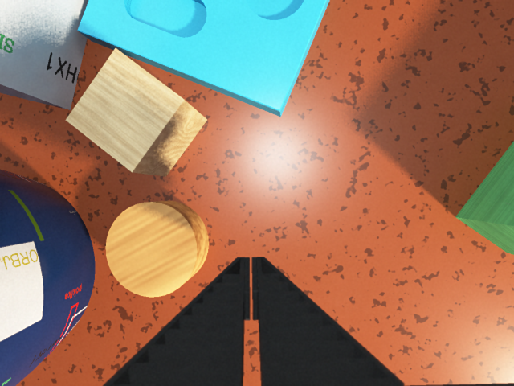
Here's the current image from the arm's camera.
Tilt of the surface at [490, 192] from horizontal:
90 deg
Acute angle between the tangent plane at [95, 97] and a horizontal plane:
0 deg
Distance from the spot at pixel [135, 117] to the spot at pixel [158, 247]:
3 inches
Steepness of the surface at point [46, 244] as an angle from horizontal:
83 deg
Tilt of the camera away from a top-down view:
6 deg
